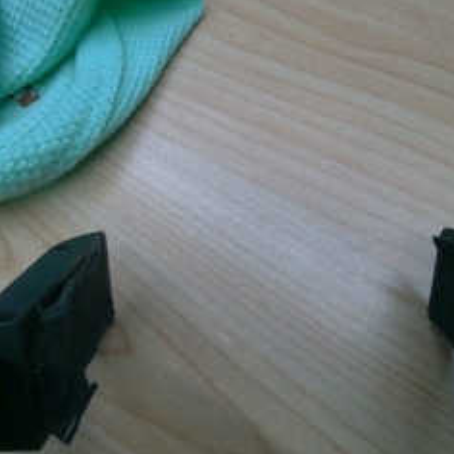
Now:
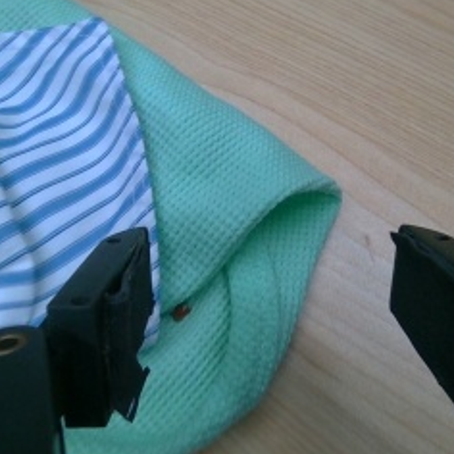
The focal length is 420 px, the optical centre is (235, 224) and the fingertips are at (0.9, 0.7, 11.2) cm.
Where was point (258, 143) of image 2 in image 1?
out of view
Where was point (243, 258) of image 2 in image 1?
[91, 39]
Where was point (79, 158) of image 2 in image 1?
out of view
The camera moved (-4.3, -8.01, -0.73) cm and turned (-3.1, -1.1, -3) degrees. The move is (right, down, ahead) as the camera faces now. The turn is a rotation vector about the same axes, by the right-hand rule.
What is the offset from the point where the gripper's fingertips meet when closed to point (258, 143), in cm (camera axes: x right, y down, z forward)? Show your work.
In image 1: out of view, so can't triangulate
Estimated depth ≈ 14.5 cm
Right of the camera = (x - centre x) · depth / focal length = (258 - 235) · 14.5 / 420 = 0.8 cm
Down from the camera = (y - centre y) · depth / focal length = (143 - 224) · 14.5 / 420 = -2.8 cm
Offset = (right, down, depth) - fingertips = (0.8, -2.8, 14.5) - (0.9, 0.7, 11.2) = (-0.1, -3.5, 3.3) cm
Between the fingers? no
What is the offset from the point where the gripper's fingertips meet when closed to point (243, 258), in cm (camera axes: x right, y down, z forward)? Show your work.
In image 1: (91, 39)
Lens distortion: small
Without the rotation = (91, 39) rotated by (3.1, 1.1, 3) degrees = (107, 5)
Disparity in y = 5 - 258 = -253 px
Pixels from centre = 5 - 224 = -219 px
Depth = (focal length · move down - pixels from centre · move ahead) / disparity = (420 · (-8.01) - (-219) · (-0.73)) / (-253) = (-3364.2 - 159.87) / (-253) = -3524.07 / (-253) = 13.9 cm
Right of the camera = (x - centre x) · depth / focal length = (243 - 235) · 13.9 / 420 = 0.3 cm
Down from the camera = (y - centre y) · depth / focal length = (258 - 224) · 13.9 / 420 = 1.1 cm
Offset = (right, down, depth) - fingertips = (0.3, 1.1, 13.9) - (0.9, 0.7, 11.2) = (-0.6, 0.4, 2.7) cm
Between the fingers? no
